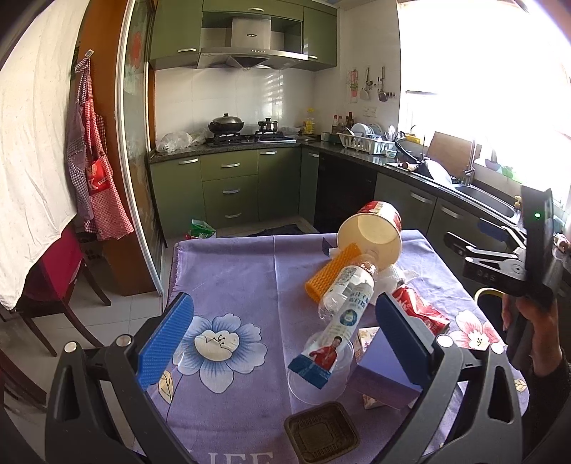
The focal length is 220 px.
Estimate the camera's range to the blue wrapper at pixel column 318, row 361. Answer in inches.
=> 7.1
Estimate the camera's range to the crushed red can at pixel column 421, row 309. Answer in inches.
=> 10.9
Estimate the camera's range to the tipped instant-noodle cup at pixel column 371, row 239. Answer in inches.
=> 15.5
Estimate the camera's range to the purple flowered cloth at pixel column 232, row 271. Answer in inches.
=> 17.3
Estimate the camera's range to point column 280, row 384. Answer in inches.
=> 9.4
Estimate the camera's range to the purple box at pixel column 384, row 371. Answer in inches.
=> 6.4
